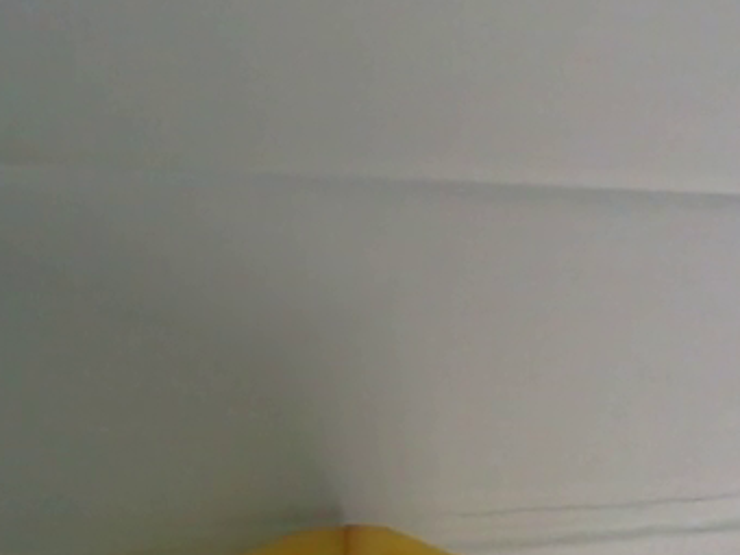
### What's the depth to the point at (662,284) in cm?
10.4

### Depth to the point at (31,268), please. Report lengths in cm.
8.2

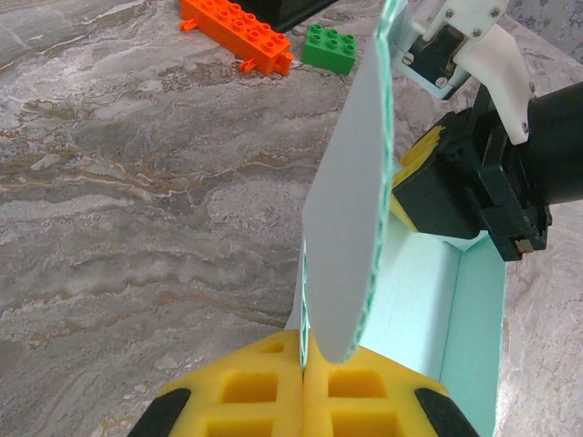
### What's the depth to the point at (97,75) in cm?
25.9

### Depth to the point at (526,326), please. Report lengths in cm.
25.4

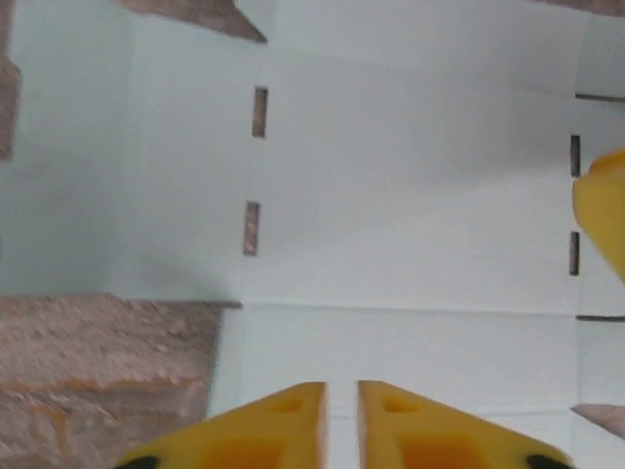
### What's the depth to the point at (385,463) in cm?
6.2

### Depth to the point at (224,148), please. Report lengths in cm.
18.8

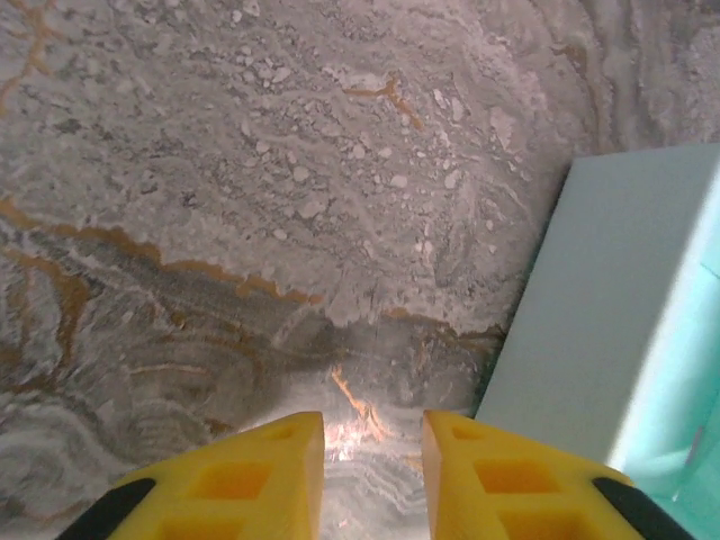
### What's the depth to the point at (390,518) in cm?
12.4

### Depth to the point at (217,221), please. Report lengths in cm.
8.8

